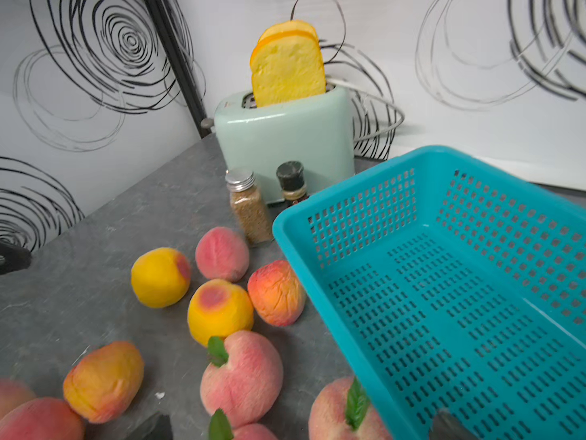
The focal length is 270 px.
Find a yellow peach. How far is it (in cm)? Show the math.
Location: (103, 383)
Edges: (83, 358), (130, 403)
Size in the image = √((130 − 83)² + (403 − 358)²) = 65 px
True size ≈ 6.5 cm
Depth = focal length × true size / size in the image = 270 × 6.5 / 65 = 27.0 cm
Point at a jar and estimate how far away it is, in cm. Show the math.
Location: (245, 199)
Edges: (234, 169), (262, 242)
Size in the image = √((262 − 234)² + (242 − 169)²) = 78 px
True size ≈ 11.6 cm
Depth = focal length × true size / size in the image = 270 × 11.6 / 78 = 40.2 cm
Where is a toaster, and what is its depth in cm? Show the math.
Location: (302, 130)
Edges: (221, 150), (352, 140)
Size in the image = √((352 − 221)² + (150 − 140)²) = 131 px
True size ≈ 21.6 cm
Depth = focal length × true size / size in the image = 270 × 21.6 / 131 = 44.5 cm
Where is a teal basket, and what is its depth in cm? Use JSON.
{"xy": [499, 309], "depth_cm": 31.2}
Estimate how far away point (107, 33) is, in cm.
61.4
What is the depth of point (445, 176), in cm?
36.9
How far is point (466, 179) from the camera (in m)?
0.344
